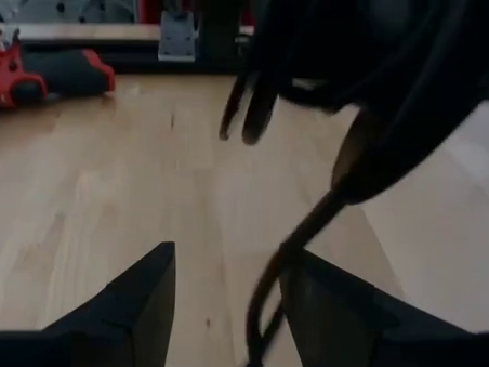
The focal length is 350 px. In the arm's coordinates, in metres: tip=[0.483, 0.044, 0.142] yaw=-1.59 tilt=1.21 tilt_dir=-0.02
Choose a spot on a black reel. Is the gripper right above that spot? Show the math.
Black reel: pixel (407, 59)
Spot straight below the gripper: (227, 258)
Gap right in the picture ≈ 0.027 m
Gap up in the picture ≈ -0.008 m (measured in the arm's xy plane; from this camera angle, the point appears above the landing spot)
Picture right, in the arm's axes = (cos(yaw), sin(yaw)) = (cos(-1.59), sin(-1.59)) = (-0.019, -1.000)
Picture up, in the arm's axes = (-sin(yaw), cos(yaw)) = (1.000, -0.019)
Move = gap right × picture right + gap up × picture up = 0.027 × (-0.019, -1.000) + (-0.008) × (1.000, -0.019) = (-0.009, -0.027) m
Goal = tip + move = (0.483, 0.044) + (-0.009, -0.027) = (0.474, 0.017) m
Distance to move = √((-0.009)² + (-0.027)²) = 0.028 m
Lined up (within 0.02 m)? 0.028 ≥ 0.02, so no
